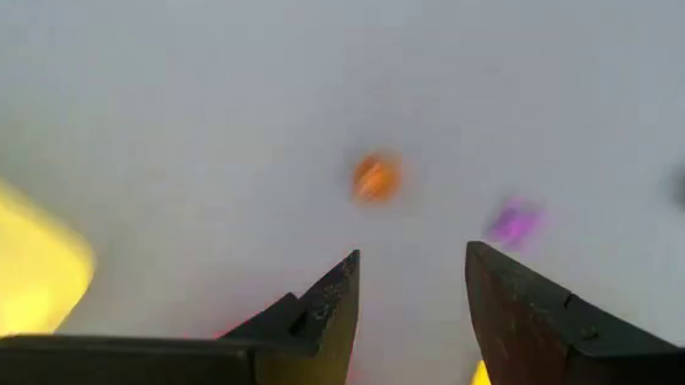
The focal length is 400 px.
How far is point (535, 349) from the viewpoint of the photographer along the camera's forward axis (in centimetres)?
6.5

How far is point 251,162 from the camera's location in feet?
0.664

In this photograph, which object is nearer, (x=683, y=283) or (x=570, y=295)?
(x=570, y=295)

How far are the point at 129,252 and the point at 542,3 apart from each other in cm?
24.4

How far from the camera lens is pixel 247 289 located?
215 millimetres

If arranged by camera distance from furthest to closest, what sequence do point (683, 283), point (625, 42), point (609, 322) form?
point (683, 283)
point (625, 42)
point (609, 322)

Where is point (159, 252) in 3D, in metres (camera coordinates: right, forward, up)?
(-0.094, 0.210, -0.031)

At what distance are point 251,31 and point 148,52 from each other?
5.0 centimetres

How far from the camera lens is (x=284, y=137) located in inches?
7.89

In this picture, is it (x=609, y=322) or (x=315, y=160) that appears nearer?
(x=609, y=322)

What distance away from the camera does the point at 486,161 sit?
0.204 metres

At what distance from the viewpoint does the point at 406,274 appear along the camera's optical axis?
21.5 cm

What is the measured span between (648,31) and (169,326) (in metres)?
0.295

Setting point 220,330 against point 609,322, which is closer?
point 609,322

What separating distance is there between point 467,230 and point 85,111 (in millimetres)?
200

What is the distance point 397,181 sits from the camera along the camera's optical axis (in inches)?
8.07

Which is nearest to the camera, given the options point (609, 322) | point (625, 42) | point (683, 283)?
point (609, 322)

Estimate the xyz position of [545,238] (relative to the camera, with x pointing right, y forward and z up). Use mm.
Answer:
(112, 213, -25)

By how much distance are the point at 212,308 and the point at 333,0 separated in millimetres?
169

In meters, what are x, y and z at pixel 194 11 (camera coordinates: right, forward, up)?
(-0.069, 0.189, 0.084)

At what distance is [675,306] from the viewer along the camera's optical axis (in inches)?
8.75

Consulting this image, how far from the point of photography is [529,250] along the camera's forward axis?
0.214 meters

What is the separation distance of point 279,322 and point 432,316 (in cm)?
17.4
